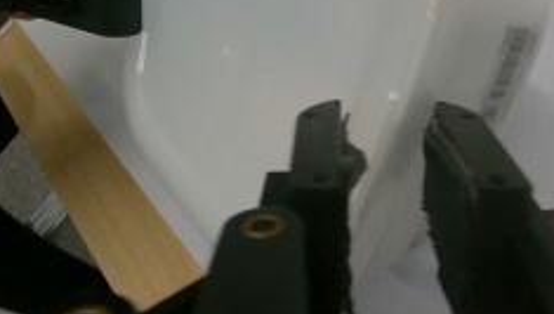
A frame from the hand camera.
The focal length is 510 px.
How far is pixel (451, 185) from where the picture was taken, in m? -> Approximately 0.078 metres.
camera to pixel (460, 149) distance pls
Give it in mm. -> Its depth is about 80 millimetres.
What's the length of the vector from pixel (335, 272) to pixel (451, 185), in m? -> That's roughly 0.022 metres.
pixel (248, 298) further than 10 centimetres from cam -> Nope.
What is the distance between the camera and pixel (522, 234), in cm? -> Looks like 6.8 centimetres.
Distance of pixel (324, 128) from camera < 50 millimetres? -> Nope.
